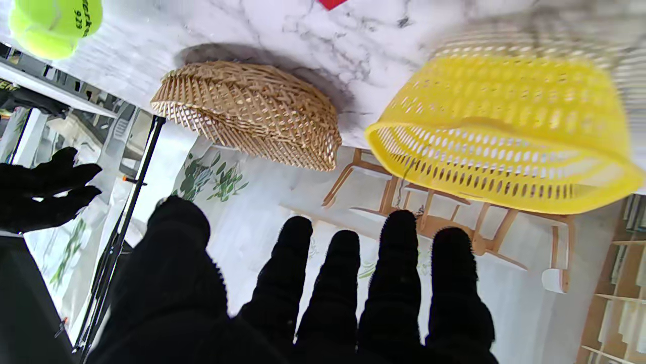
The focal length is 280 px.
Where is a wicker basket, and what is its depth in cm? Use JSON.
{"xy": [253, 114], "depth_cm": 28.5}
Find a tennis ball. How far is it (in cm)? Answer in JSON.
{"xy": [55, 25], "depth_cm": 24.1}
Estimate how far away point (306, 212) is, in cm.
81.6
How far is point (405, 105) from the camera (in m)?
0.18
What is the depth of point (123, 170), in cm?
142.7
